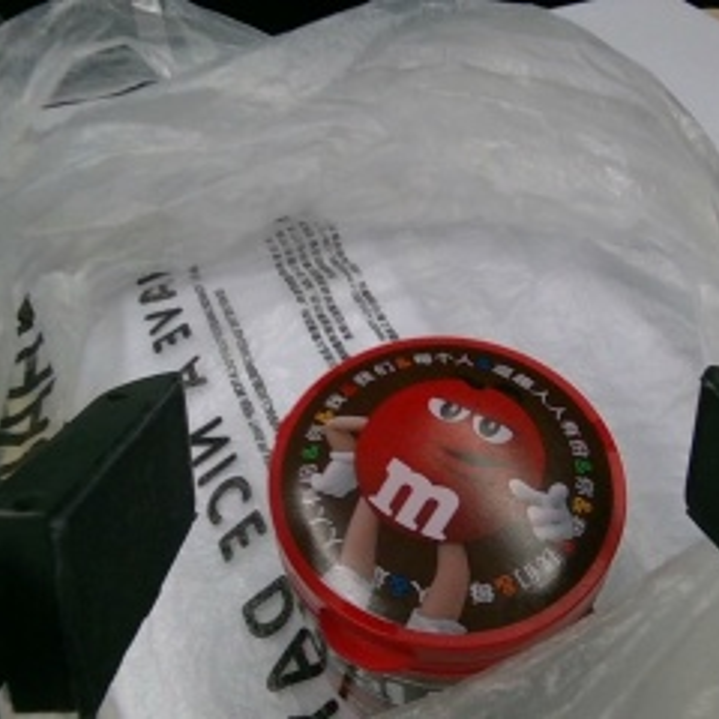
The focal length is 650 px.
**Question:** For a two-finger grasp, how wide is the round red-lidded candy tub?
**Answer:** Approximately 0.063 meters.

**Question:** How far is the bag at 244,202 to the round red-lidded candy tub at 444,489?
**Answer:** Looks like 0.170 meters.

